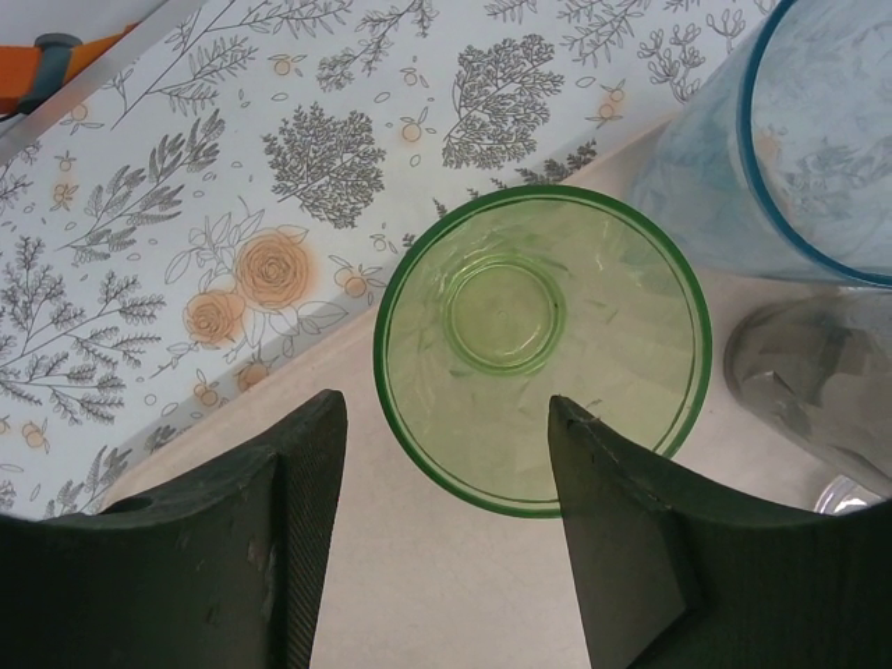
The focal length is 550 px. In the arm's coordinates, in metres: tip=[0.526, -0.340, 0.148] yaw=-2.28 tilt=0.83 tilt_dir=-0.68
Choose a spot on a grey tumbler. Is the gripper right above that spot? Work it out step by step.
Grey tumbler: at (816, 377)
Going straight down, the gripper lands at: (455, 363)
Offset right in the picture ≈ 0.126 m
Offset up in the picture ≈ 0.003 m
Picture right, in the arm's axes = (cos(yaw), sin(yaw)) = (cos(-2.28), sin(-2.28)) = (-0.651, -0.759)
Picture up, in the arm's axes = (-sin(yaw), cos(yaw)) = (0.759, -0.651)
Move = offset right × picture right + offset up × picture up = 0.126 × (-0.651, -0.759) + 0.003 × (0.759, -0.651) = (-0.080, -0.098) m
Goal = tip + move = (0.526, -0.340) + (-0.080, -0.098) = (0.446, -0.438) m
Distance to move = √((-0.080)² + (-0.098)²) = 0.127 m
Lined up (within 0.02 m)? 0.127 ≥ 0.02, so no
